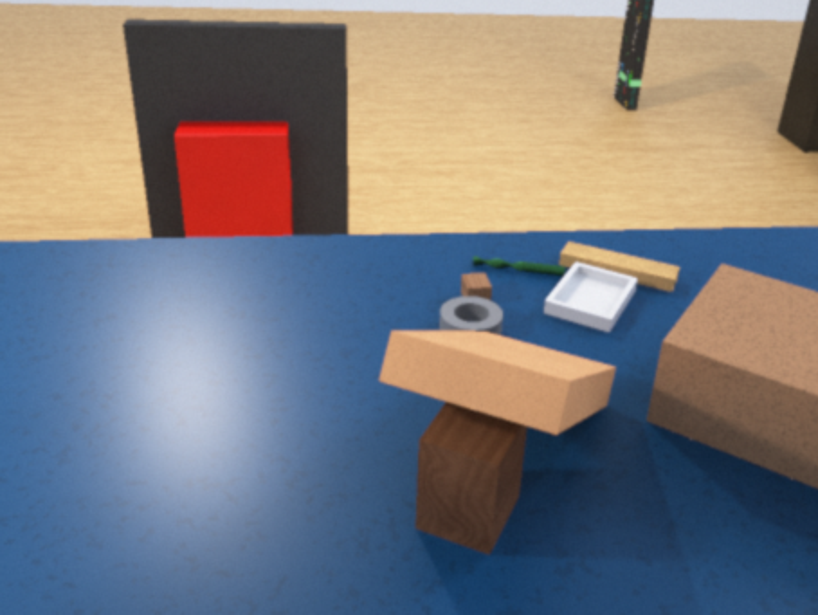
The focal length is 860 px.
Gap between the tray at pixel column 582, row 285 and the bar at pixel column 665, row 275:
1.2 cm
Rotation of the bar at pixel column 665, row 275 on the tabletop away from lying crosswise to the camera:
25 deg
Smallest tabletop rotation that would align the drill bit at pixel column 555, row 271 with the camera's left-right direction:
11 deg
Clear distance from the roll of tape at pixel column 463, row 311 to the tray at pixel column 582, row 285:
5.0 cm
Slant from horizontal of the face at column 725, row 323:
0 deg
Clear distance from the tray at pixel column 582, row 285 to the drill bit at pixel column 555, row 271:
0.6 cm
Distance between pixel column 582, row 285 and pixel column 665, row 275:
8.5 cm
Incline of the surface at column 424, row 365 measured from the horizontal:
59 deg
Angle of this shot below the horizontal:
32 deg
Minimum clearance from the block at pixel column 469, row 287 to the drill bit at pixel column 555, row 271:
4.4 cm
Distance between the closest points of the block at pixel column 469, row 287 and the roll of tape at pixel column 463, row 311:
1.2 cm
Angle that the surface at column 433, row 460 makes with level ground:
90 deg
